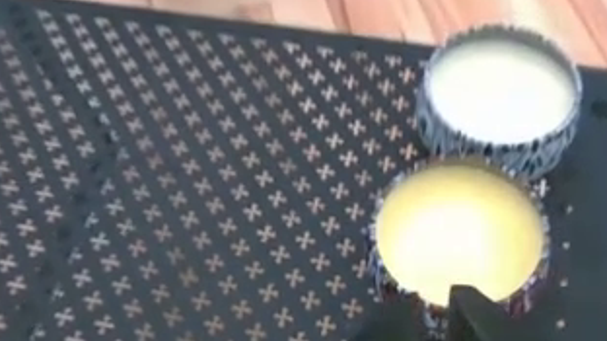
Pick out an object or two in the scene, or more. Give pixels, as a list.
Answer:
- tins (430, 318)

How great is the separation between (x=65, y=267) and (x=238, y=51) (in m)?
0.123

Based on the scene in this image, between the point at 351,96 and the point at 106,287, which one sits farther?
the point at 351,96

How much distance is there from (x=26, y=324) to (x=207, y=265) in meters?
0.069

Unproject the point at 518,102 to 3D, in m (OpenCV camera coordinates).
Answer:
(0.080, -0.025, 0.229)

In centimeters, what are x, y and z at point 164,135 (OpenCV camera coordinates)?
(-5.9, -1.5, 28.4)

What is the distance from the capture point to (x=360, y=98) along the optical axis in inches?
11.11

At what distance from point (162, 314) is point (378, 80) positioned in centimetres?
13.5

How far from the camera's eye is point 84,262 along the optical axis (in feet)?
0.834

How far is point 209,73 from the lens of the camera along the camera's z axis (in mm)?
300

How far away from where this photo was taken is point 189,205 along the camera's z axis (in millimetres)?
262

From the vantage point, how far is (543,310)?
218 mm

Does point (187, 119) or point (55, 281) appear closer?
point (55, 281)

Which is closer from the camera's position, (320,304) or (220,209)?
(320,304)

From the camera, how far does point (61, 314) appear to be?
0.244 metres

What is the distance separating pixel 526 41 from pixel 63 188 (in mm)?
198

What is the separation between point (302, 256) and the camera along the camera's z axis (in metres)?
0.244

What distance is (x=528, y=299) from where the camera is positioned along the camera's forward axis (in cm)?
21.1
